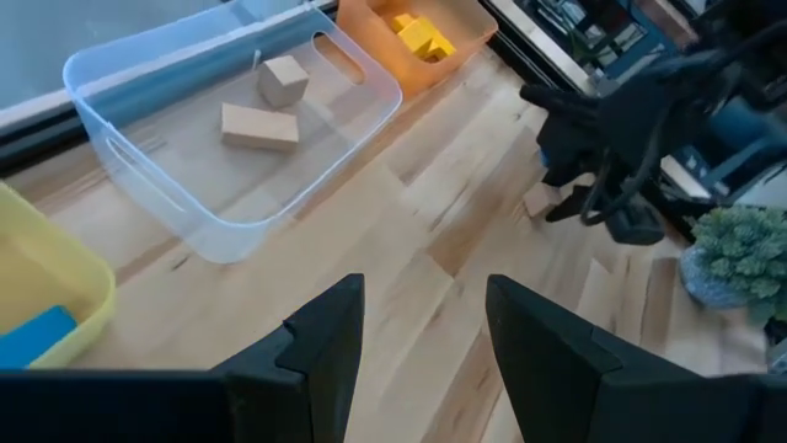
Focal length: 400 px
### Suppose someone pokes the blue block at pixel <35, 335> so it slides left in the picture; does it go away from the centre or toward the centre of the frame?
away from the centre

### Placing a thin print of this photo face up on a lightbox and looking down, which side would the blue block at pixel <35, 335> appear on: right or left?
left

